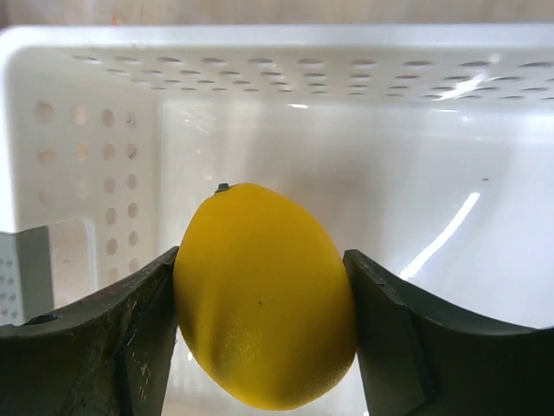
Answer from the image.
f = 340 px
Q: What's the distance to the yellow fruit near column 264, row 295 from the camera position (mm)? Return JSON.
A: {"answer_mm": 102}
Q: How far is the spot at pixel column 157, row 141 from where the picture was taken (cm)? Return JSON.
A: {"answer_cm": 17.7}
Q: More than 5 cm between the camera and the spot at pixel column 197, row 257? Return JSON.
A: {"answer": true}
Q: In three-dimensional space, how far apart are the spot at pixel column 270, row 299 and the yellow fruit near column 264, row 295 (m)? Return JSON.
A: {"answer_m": 0.002}
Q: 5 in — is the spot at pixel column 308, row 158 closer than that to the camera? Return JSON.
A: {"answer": false}
